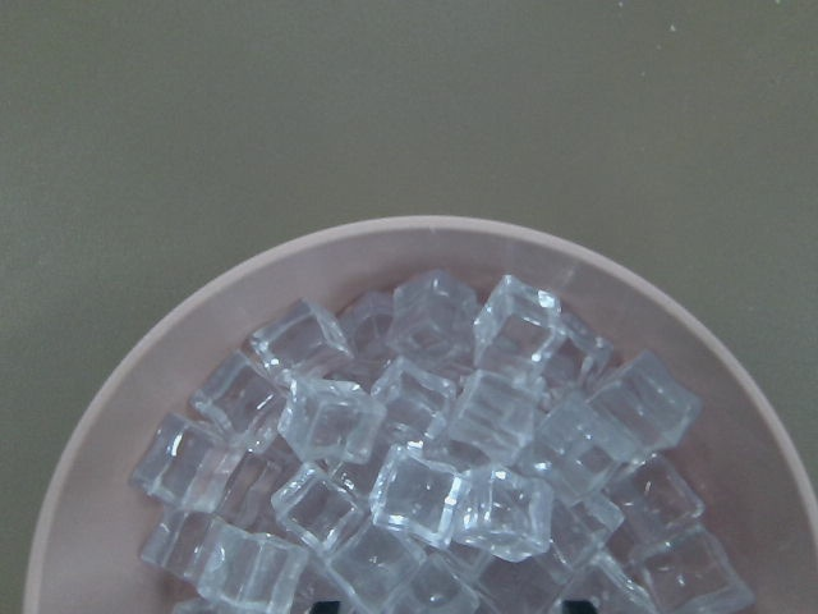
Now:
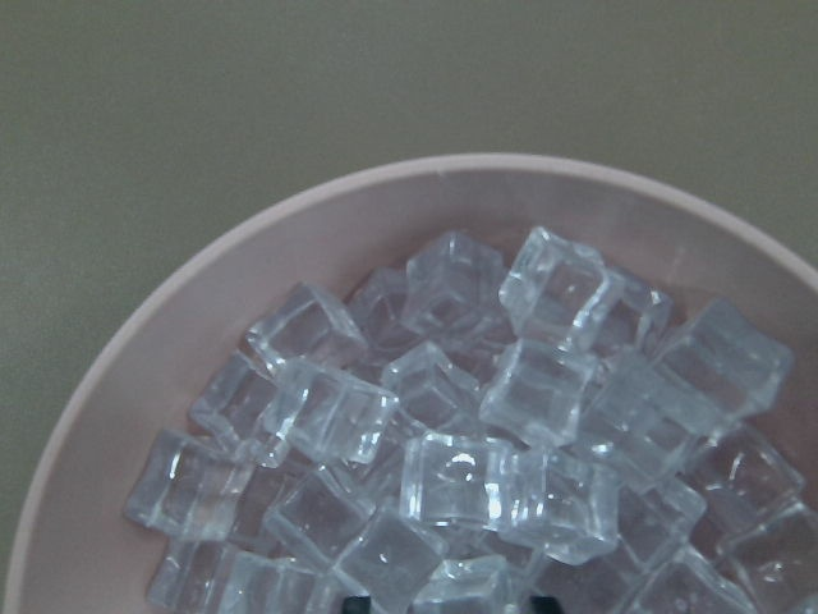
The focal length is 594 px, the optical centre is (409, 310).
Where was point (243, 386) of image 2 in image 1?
[239, 381]
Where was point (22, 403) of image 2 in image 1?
[26, 372]
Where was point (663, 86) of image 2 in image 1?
[635, 148]
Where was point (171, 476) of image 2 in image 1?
[173, 454]
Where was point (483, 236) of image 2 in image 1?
[462, 276]
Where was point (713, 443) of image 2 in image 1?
[632, 469]
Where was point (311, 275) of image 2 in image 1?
[312, 294]
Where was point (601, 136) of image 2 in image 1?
[575, 186]
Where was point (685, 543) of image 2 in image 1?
[601, 548]
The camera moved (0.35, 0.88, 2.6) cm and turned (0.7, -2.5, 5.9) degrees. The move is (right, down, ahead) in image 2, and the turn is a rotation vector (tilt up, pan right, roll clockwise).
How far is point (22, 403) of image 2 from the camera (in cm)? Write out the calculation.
In image 1: (26, 372)
Lens distortion: small
Corrected for the turn = (26, 372) rotated by (-0.7, 2.5, -5.9) degrees = (70, 414)
Parallax in x = 70 - 22 = 48 px
Pixels from centre = 70 - 409 = -339 px
Depth = (focal length * move right - pixels from centre * move ahead) / parallax = (594 * 0.35 - (-339) * 2.6) / 48 = (207.9 - (-881.4)) / 48 = 1089.3 / 48 = 22.7 cm
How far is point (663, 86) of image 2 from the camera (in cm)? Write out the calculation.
In image 1: (635, 148)
Lens distortion: small
Corrected for the turn = (635, 148) rotated by (-0.7, 2.5, -5.9) degrees = (646, 129)
Parallax in y = 129 - 86 = 43 px
Pixels from centre = 129 - 310 = -181 px
Depth = (focal length * move down - pixels from centre * move ahead) / parallax = (594 * 0.88 - (-181) * 2.6) / 43 = (522.72 - (-470.6)) / 43 = 993.32 / 43 = 23.1 cm
